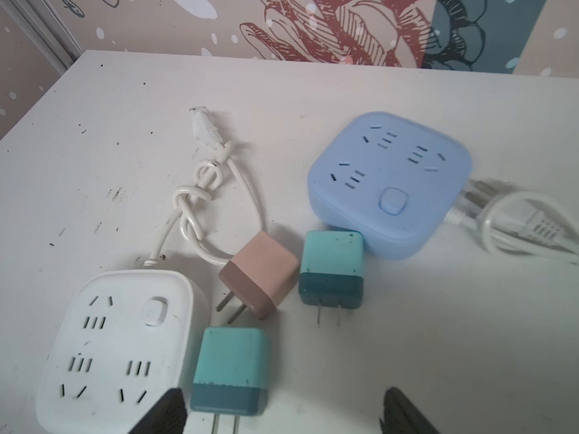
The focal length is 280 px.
What lateral offset do the fingertips have to make up to be aligned with the white socket block? Answer in cm. No need to be exact.
=> left by 10
Estimate how much forward motion is left before the fingertips draw even with the teal plug. Answer in cm. No need to be exact. Number only.
=> 5
Along the gripper's pointing direction, how far is the fingertip plane from the white socket block? Answer in cm. No need to be exact. Number only.
=> 7
left or right for the teal plug
=> left
